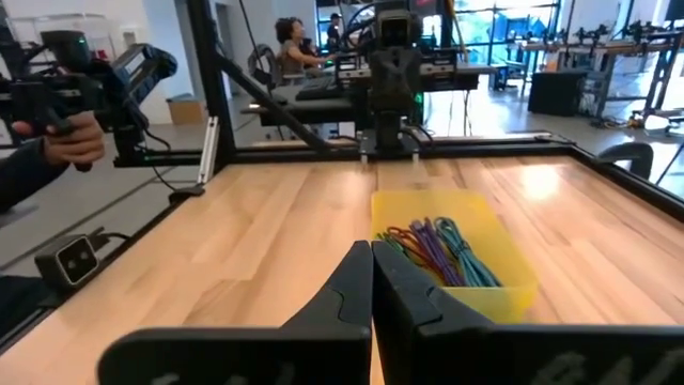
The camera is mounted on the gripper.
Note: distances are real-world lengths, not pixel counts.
Kindly provide the distance between point (214, 194) and point (58, 310). Roughly is fine. Tell me briefly. The Euclidean distance from point (214, 194) to point (58, 310) measures 0.30 metres.
What's the z-distance of point (58, 310) from the camera? Roughly is fine. Tell me briefly. The scene depth at point (58, 310) is 0.35 metres.
Which is the far one, point (140, 323) or point (590, 164)? Answer in a sentence. In terms of distance to the camera, between point (140, 323) and point (590, 164) the larger belongs to point (590, 164).
I'm checking: point (552, 307) further than 0.2 metres from the camera? (Y/N) Y
How far does point (566, 49) lie from the point of view of this shot? Roughly is fine. Answer in a sentence. In this image, the depth of point (566, 49) is roughly 4.51 metres.
How much distance lies between point (140, 323) and point (294, 206), point to point? Roughly is fine. Answer in a sentence. The vector from point (140, 323) to point (294, 206) has a length of 0.27 metres.
I want to know how far point (294, 206) is from the camera. Roughly is fine. Answer in a sentence. In this image, the depth of point (294, 206) is roughly 0.55 metres.
What's the camera depth reading for point (214, 194)? Roughly is fine. Tell me briefly. The range from the camera to point (214, 194) is 0.62 metres.
